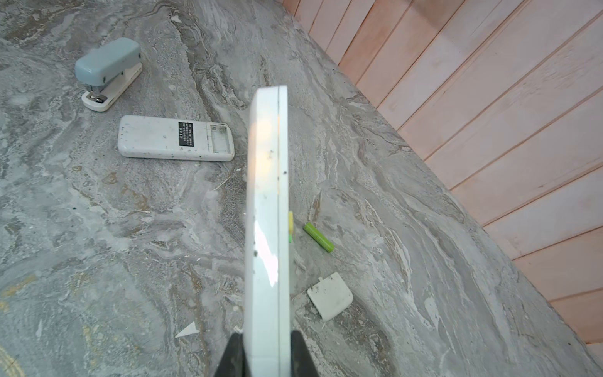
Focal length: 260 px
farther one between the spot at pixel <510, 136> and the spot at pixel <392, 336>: spot at pixel <510, 136>
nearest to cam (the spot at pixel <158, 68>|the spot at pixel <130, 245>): spot at pixel <130, 245>
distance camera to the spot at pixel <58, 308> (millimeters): 180
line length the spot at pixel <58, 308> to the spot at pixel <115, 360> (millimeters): 61
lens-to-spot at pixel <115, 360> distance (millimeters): 181
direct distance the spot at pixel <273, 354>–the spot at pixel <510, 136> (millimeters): 523
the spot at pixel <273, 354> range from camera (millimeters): 74
